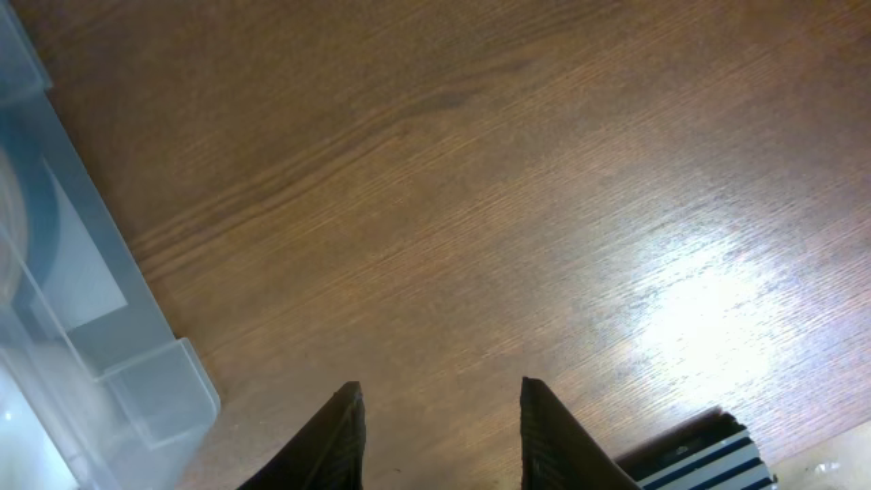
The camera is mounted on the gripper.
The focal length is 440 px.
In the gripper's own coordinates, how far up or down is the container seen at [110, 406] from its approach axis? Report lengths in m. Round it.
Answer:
0.19 m down
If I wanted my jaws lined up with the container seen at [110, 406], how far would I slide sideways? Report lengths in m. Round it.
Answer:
0.26 m to the left
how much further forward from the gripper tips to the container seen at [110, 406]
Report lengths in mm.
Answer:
192 mm
